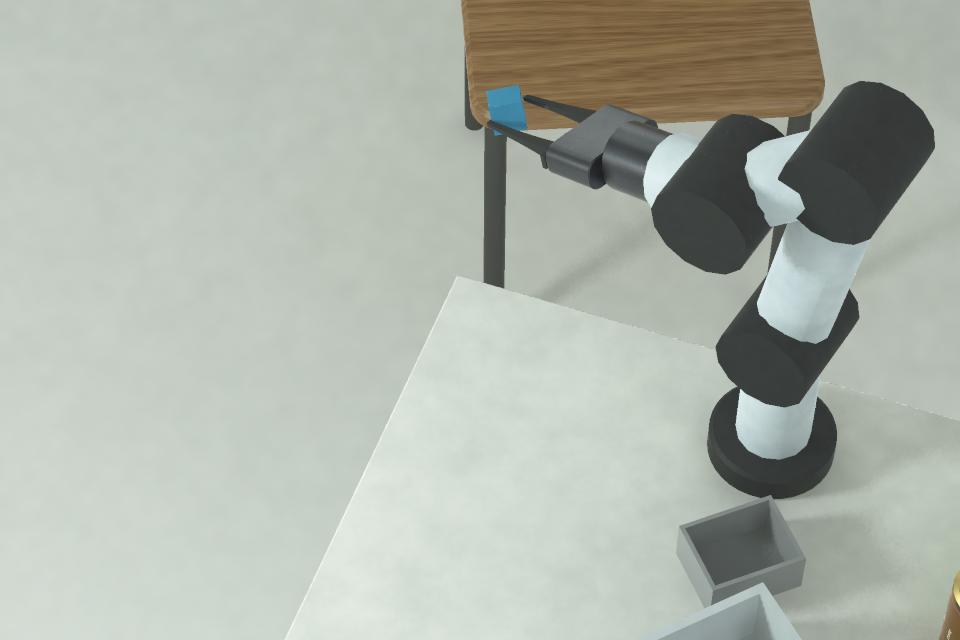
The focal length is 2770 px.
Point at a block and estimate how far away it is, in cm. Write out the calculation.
Location: (507, 108)
Endpoints: (502, 88), (510, 127)
Size in the image = √((510 - 502)² + (127 - 88)²) = 40 px
Real size ≈ 3.9 cm
Depth = focal length × real size / size in the image = 2770 × 3.9 / 40 = 270.1 cm
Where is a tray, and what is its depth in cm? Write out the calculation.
Location: (740, 552)
Endpoints: (687, 573), (793, 537)
Size in the image = √((793 - 687)² + (573 - 537)²) = 112 px
Real size ≈ 10.9 cm
Depth = focal length × real size / size in the image = 2770 × 10.9 / 112 = 269.6 cm
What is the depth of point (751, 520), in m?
2.738
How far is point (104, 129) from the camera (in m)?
3.979
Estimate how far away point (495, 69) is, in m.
3.429
